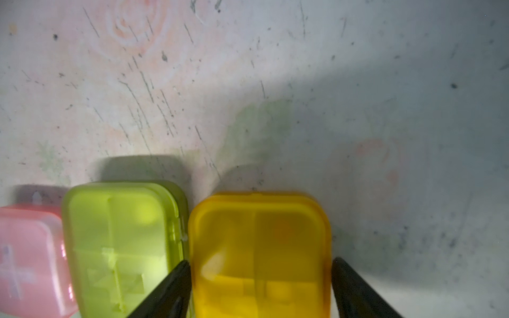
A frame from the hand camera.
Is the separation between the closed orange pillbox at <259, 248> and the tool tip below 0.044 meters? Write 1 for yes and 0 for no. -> 1
